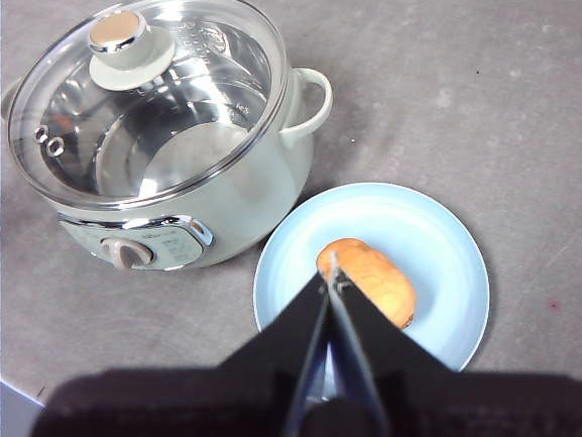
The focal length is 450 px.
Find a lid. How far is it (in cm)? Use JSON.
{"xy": [159, 89], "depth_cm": 48.2}
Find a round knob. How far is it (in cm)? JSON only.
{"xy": [124, 252], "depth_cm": 35.9}
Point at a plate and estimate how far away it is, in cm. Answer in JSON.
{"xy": [395, 219], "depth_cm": 43.3}
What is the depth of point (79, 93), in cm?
43.0
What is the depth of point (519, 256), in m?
0.409
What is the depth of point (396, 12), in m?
0.593
